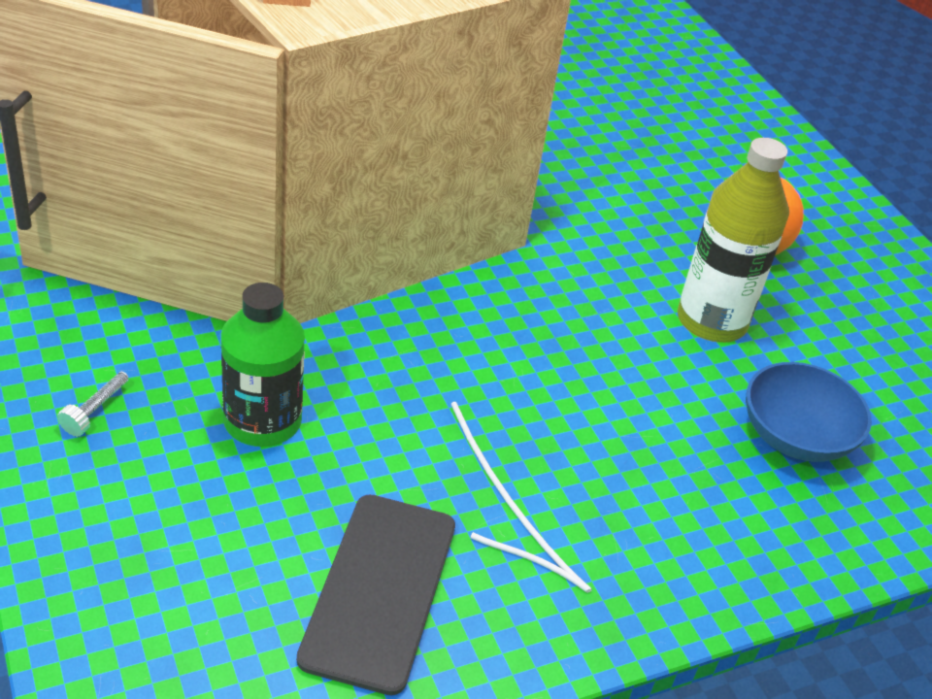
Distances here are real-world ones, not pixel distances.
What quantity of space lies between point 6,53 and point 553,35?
433mm

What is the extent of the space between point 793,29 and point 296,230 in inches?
99.31

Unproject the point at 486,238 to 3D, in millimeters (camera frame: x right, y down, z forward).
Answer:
(19, -103, 1165)

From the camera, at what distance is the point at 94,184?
3.338 ft

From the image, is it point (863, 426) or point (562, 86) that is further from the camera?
point (562, 86)

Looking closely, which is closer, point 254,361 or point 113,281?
point 254,361

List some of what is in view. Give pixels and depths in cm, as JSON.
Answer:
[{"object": "bottle", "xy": [262, 369], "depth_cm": 92.6}]

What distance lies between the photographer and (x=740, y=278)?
3.555ft

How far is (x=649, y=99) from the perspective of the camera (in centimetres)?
142.7

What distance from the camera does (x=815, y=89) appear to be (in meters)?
3.016

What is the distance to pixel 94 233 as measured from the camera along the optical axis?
3.455 feet

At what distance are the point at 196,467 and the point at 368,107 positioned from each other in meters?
0.308

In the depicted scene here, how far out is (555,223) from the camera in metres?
1.237

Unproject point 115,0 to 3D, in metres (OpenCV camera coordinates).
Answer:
(-0.824, -0.819, 2.952)

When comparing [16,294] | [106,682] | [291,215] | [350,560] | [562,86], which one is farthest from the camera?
[562,86]

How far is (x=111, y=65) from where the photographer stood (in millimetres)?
935

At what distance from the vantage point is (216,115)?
3.081 feet

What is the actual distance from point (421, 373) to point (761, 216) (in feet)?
1.024
